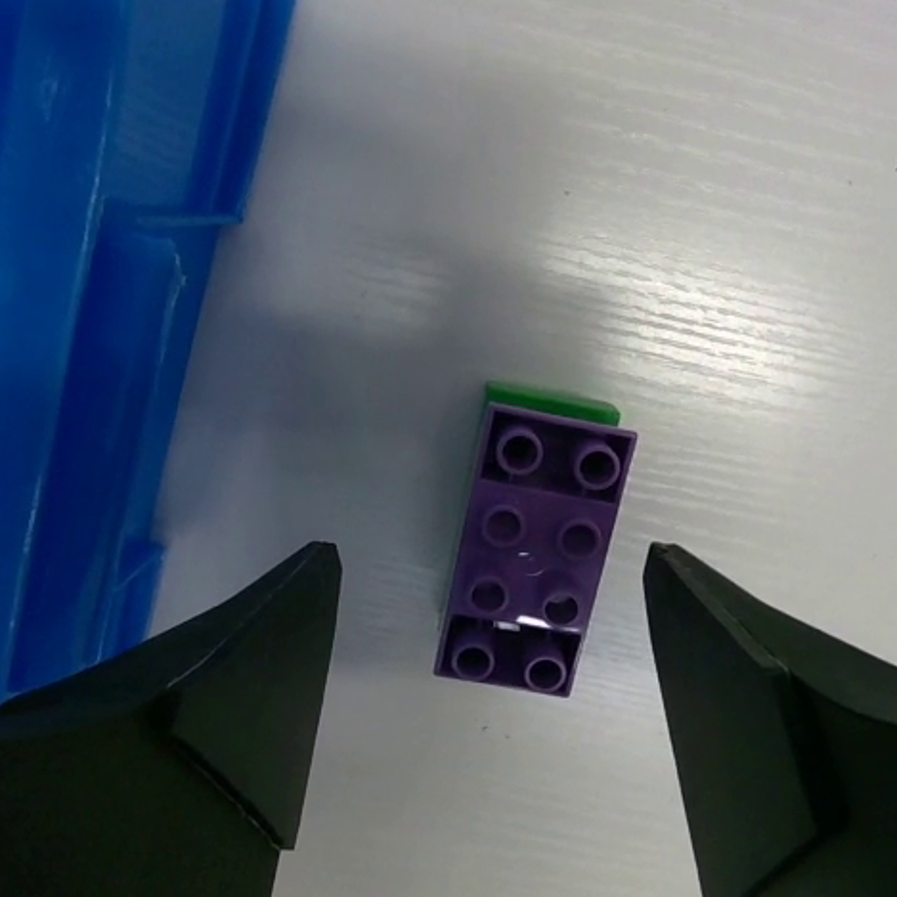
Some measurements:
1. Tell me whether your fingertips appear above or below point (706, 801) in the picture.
Above
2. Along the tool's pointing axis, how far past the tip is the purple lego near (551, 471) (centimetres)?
1.7
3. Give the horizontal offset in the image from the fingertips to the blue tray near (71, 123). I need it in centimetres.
left: 4.7
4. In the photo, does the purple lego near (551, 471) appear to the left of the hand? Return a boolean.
False
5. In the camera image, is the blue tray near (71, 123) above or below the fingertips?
Above
